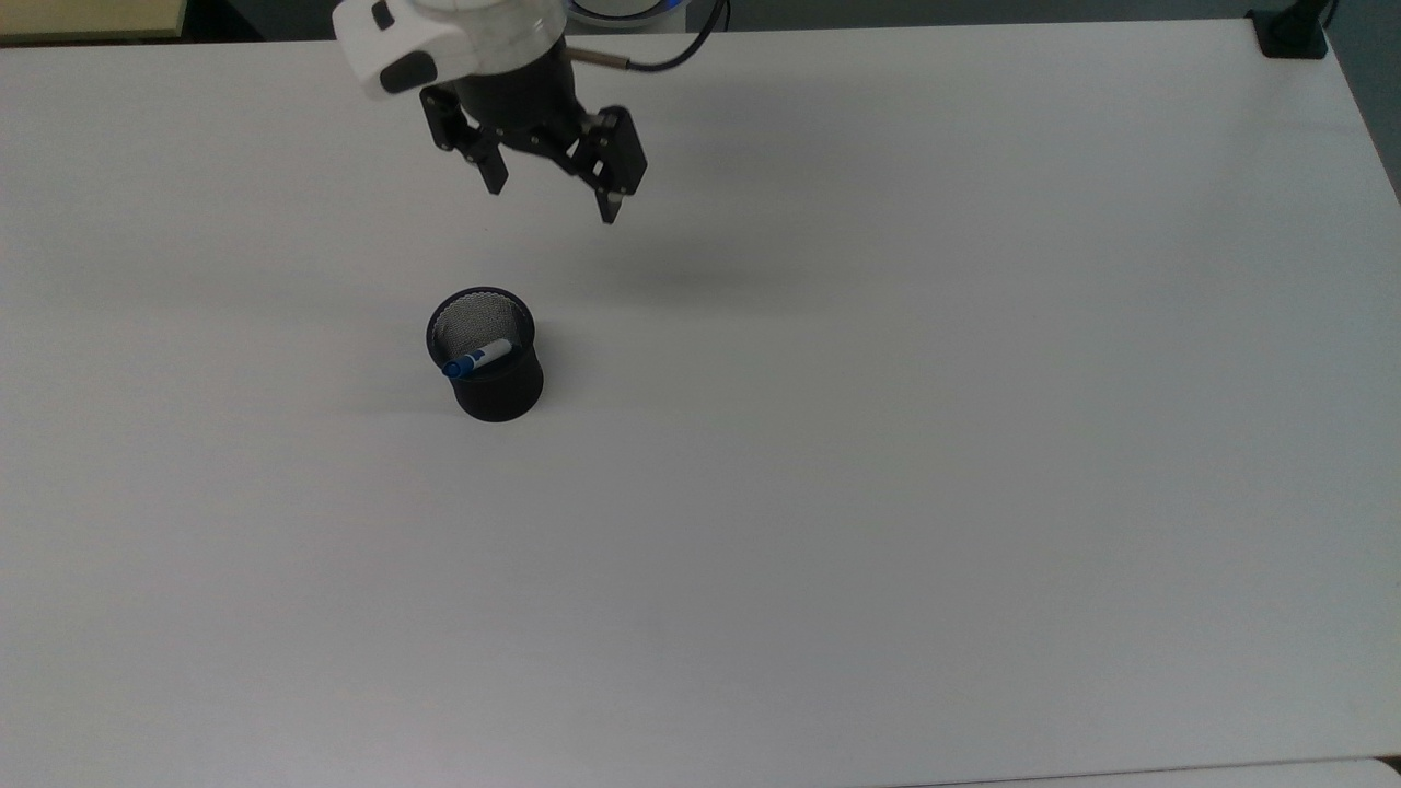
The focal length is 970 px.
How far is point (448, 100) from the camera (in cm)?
65.6
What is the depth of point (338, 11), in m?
0.552
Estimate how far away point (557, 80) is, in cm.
59.6
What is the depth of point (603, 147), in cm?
62.8
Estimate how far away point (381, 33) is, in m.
0.533
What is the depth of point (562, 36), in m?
0.585
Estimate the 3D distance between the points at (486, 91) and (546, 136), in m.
0.067
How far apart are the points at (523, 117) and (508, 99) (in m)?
0.018
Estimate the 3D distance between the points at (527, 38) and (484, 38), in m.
0.024
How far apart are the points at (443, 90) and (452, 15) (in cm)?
13.5
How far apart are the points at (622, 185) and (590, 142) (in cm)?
3.7
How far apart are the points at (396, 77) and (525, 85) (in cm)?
7.5
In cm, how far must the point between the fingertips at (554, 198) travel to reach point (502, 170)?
4.5
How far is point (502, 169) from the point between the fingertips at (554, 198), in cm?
4.5
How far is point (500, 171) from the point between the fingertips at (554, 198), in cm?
4.5
